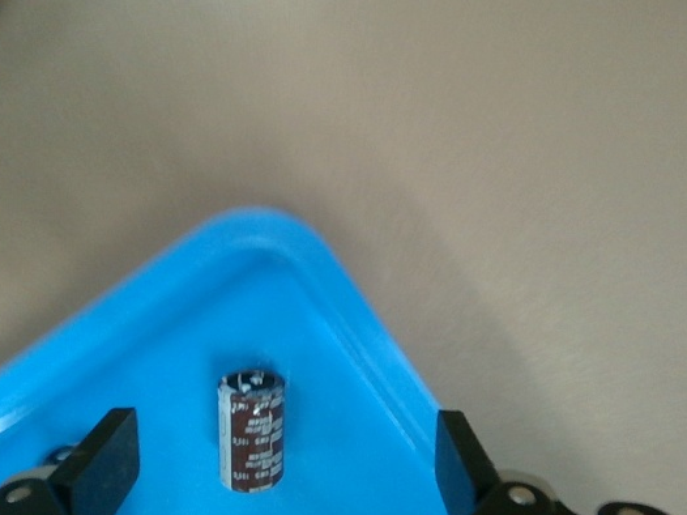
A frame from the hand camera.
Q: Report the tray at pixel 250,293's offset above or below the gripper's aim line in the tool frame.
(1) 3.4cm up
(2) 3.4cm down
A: (1)
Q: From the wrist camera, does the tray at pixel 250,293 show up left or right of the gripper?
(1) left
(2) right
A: (1)
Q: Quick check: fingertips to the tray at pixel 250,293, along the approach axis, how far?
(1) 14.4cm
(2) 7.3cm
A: (2)
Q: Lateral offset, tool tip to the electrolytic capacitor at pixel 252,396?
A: 1.9cm to the left
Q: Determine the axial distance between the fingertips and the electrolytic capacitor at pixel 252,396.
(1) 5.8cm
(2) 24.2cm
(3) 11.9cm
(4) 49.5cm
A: (1)
